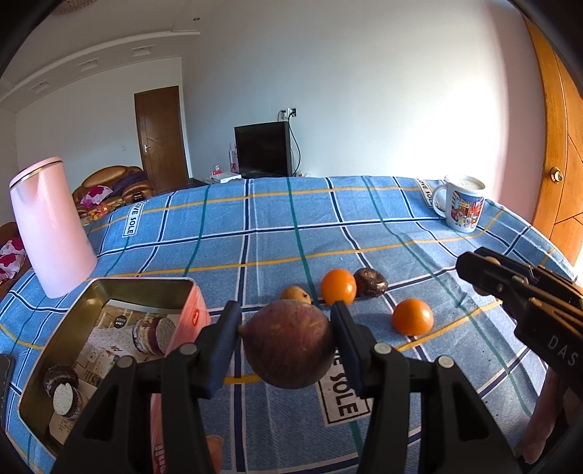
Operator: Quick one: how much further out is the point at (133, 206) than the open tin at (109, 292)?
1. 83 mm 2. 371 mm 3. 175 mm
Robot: 3
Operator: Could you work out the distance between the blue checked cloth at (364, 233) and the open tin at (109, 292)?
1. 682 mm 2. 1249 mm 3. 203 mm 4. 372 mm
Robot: 4
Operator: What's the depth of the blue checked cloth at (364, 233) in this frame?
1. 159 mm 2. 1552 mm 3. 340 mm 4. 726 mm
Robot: 3
